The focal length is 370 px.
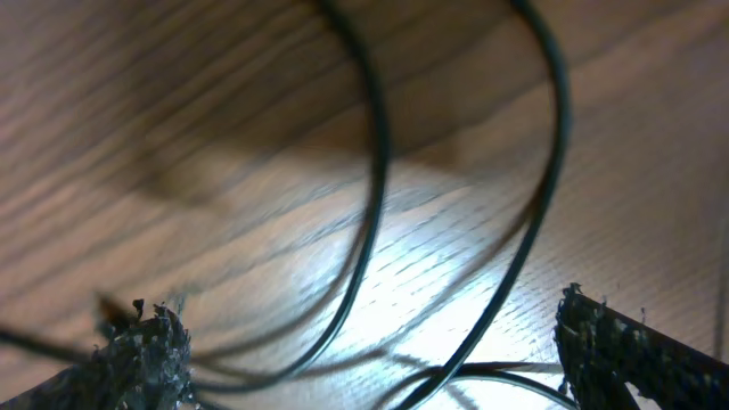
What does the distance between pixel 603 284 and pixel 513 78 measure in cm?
9.7

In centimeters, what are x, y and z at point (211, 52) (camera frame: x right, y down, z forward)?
(-5.2, -5.2, 12.8)

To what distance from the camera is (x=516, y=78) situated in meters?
0.136

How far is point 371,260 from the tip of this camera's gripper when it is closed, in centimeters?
5.6

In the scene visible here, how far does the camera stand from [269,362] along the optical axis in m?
0.158

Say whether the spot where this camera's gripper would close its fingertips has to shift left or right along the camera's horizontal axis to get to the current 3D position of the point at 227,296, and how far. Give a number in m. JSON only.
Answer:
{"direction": "left", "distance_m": 0.054}

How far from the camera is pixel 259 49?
0.129 meters

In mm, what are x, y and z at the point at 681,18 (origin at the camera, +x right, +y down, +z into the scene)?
(118, -68, 135)

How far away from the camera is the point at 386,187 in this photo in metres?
0.143

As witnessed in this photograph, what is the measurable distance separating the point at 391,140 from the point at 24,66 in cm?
12.9

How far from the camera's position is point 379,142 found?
5.46 inches

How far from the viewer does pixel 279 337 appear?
0.508 ft

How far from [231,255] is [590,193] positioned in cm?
14.6

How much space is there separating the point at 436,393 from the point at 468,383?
0.015 metres

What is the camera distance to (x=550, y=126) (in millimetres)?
141

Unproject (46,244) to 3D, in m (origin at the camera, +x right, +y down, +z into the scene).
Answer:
(-0.121, 0.016, 0.140)

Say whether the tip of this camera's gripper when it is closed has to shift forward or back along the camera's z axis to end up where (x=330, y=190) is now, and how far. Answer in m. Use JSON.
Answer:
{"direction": "forward", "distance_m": 0.047}

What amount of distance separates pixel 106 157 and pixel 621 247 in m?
0.207

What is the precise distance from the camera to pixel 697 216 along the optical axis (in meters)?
0.154

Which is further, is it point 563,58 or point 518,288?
point 518,288

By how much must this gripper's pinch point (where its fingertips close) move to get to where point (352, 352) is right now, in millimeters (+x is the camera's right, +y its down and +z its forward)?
(-4, 29, 64)

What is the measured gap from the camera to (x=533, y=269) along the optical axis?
0.508ft

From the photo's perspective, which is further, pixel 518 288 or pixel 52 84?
pixel 518 288

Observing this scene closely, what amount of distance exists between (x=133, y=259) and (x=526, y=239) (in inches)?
6.19
